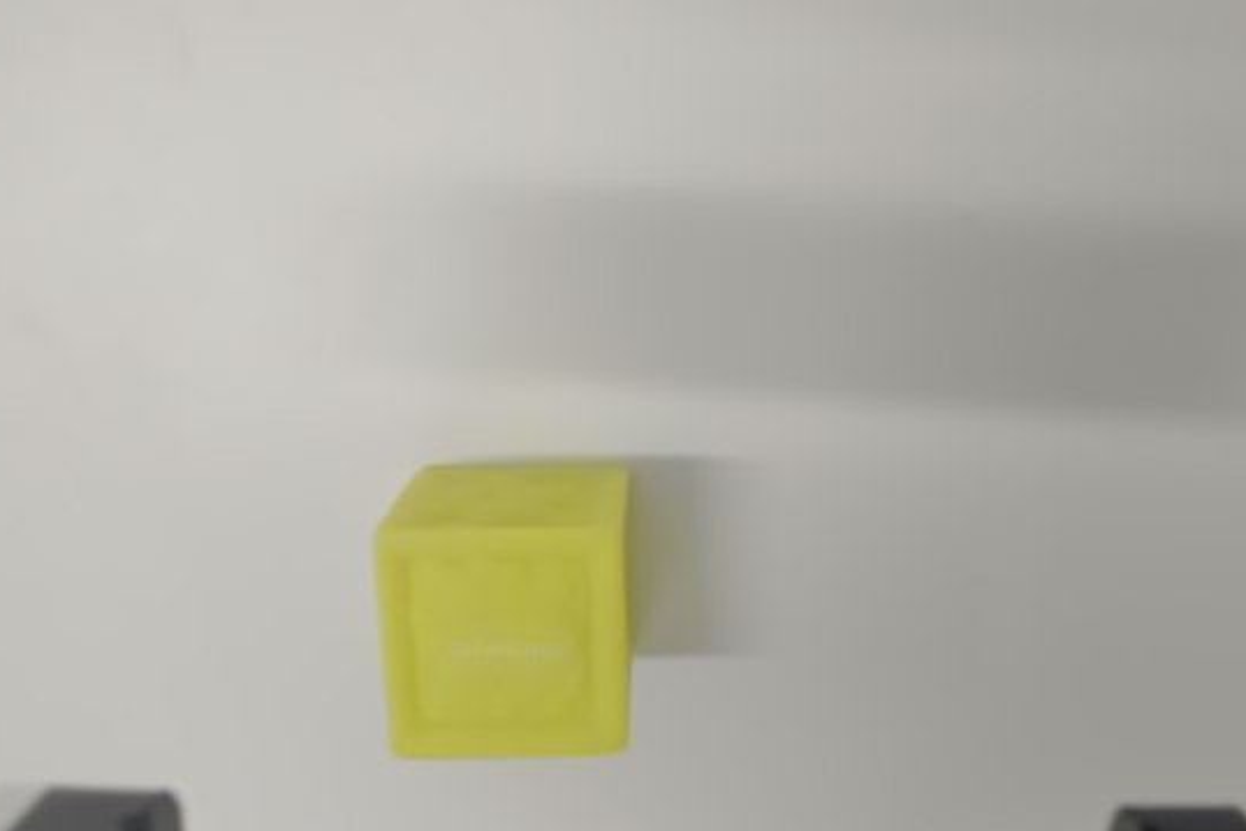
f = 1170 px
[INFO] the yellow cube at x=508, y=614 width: 5.4 centimetres.
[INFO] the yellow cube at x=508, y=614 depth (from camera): 25.2 centimetres.
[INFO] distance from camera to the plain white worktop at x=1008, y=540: 30.2 centimetres.
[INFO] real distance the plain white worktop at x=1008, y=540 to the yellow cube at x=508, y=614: 13.3 centimetres.
